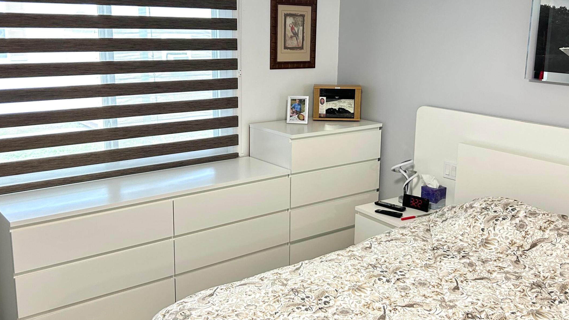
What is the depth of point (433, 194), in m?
3.658
